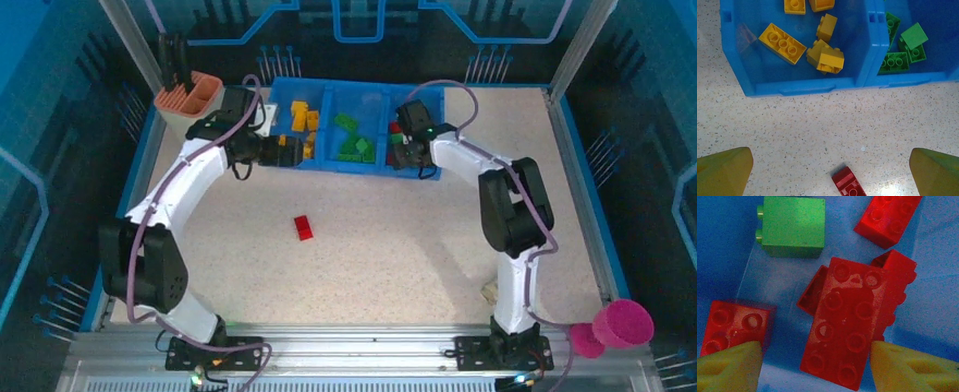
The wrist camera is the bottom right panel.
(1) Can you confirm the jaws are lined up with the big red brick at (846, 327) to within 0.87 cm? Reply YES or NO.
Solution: NO
